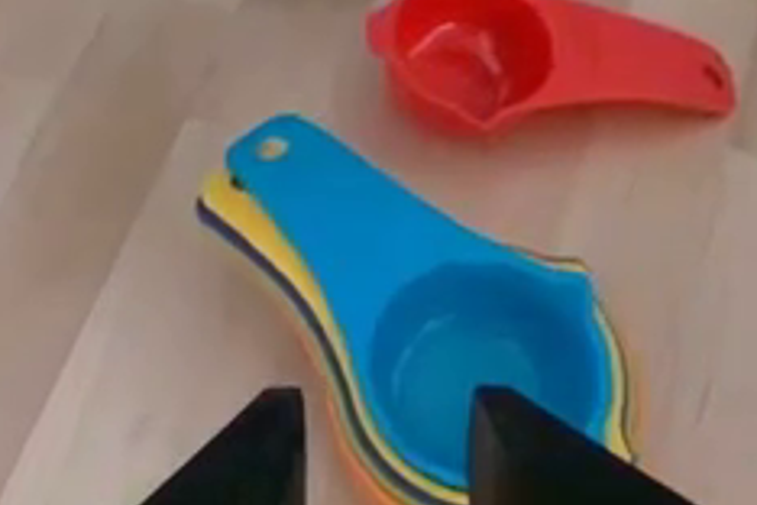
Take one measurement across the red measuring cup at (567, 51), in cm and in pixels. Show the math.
Physical size ≈ 12.6 cm
Edges: (376, 51), (716, 51)
Size in pixels = 716 - 376 = 340 px
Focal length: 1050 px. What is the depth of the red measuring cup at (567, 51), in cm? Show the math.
Distance from the camera = focal length · physical size / size in pixels = 1050 · 12.6 / 340 = 38.9 cm
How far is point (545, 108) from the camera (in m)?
0.354
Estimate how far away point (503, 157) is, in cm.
37.6
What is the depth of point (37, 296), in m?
0.357
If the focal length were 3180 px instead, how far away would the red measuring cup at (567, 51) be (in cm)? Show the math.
Distance from the camera = focal length · physical size / size in pixels = 3180 · 12.6 / 340 = 117.8 cm
